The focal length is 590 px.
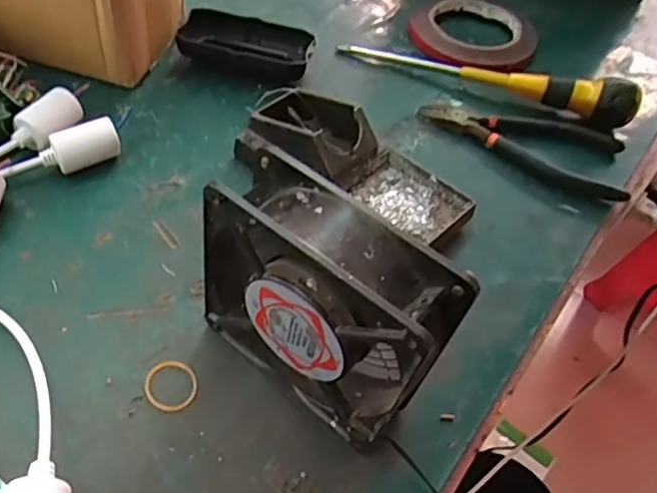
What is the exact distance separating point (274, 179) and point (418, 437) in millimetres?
161

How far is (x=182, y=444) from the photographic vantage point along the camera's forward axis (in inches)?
11.81

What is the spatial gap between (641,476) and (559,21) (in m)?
1.071

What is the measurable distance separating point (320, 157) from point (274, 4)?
0.255m

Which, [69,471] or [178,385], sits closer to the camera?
[69,471]

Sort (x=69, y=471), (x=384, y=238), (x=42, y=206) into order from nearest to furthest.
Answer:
1. (x=384, y=238)
2. (x=69, y=471)
3. (x=42, y=206)

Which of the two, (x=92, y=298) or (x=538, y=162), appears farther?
(x=538, y=162)

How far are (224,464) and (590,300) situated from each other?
129.4 cm

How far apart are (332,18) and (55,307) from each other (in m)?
0.384

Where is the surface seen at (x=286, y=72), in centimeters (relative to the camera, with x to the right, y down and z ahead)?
(-3.6, -14.1, 49.7)

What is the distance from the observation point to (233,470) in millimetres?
297

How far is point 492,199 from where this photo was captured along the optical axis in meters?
0.445

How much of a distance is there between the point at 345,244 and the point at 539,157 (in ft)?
0.916

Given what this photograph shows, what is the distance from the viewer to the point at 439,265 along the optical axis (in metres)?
0.250

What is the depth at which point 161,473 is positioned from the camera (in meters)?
0.290

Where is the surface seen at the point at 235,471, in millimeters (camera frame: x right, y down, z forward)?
(-48, 117, 297)

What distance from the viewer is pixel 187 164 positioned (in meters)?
0.434

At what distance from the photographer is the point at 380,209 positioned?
1.374 ft

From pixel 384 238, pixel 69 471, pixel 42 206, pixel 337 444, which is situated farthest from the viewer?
pixel 42 206

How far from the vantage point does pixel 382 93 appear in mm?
517

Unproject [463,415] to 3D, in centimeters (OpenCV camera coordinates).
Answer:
(7.5, 9.5, 33.8)

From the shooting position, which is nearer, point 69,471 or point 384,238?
point 384,238

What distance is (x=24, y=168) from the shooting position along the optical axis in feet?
1.280
